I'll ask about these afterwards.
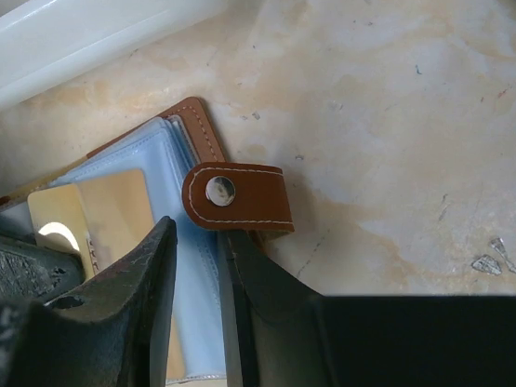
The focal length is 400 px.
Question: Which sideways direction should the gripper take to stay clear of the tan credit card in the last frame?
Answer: Right

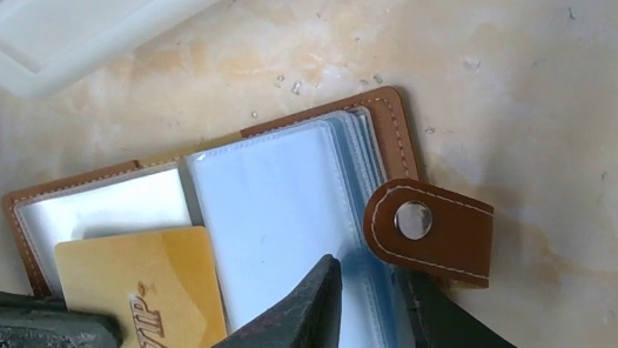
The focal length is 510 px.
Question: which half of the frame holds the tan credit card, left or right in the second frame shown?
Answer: Left

